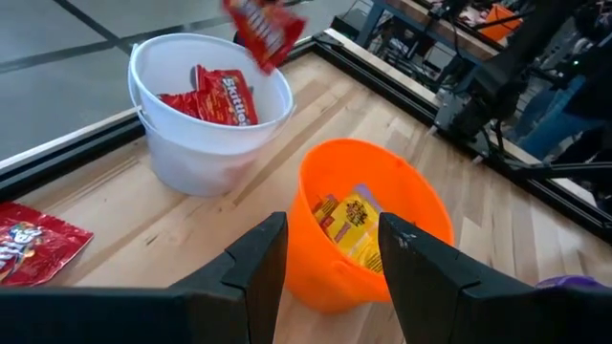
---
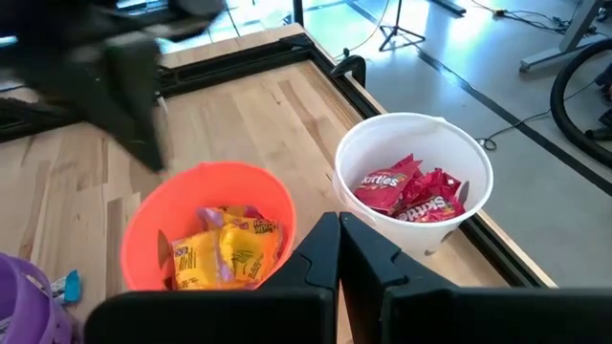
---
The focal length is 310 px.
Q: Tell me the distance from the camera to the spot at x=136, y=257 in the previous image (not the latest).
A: 10.6in
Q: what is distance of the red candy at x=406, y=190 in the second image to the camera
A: 12.7in
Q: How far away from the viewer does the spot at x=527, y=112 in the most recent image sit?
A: 71.7in
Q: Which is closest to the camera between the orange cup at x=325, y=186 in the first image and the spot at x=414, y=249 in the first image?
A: the spot at x=414, y=249 in the first image
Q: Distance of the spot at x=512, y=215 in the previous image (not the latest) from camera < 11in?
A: no
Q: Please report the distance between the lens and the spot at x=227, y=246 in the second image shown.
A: 11.4in
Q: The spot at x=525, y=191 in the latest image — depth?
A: 57.0in
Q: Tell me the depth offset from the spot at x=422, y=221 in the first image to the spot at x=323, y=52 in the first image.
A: 14.5in
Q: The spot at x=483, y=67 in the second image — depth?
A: 85.3in
